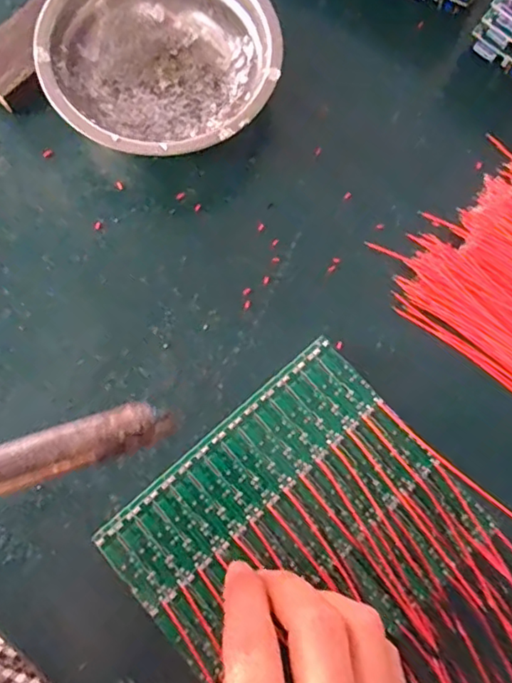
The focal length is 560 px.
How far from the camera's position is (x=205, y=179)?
0.33m

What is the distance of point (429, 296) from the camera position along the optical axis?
0.31 meters

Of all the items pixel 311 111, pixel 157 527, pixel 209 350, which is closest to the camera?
pixel 157 527

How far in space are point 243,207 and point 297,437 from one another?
0.13 metres

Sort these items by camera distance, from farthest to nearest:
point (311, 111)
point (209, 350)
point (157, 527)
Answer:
point (311, 111) → point (209, 350) → point (157, 527)

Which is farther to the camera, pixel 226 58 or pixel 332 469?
pixel 226 58

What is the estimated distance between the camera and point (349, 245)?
319mm

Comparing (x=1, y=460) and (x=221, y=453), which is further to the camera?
(x=221, y=453)

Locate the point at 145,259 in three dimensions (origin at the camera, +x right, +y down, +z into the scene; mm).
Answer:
(-62, -46, 314)

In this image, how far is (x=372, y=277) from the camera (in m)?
0.32

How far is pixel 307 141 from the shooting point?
13.13 inches

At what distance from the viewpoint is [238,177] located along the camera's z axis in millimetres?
328

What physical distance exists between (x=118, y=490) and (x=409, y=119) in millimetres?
273

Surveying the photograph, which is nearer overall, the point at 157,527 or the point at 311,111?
the point at 157,527

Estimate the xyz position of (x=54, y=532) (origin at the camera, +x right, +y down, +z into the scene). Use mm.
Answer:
(-100, 95, 281)

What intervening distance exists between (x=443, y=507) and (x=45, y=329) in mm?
225

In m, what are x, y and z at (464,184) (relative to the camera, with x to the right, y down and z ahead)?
(0.123, -0.093, 0.332)

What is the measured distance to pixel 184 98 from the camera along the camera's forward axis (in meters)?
0.33

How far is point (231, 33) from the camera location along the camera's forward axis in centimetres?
33.1

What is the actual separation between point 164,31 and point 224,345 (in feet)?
0.65

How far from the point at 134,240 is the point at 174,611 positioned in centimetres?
19.2

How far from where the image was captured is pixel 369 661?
207mm

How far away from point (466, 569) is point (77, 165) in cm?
29.8
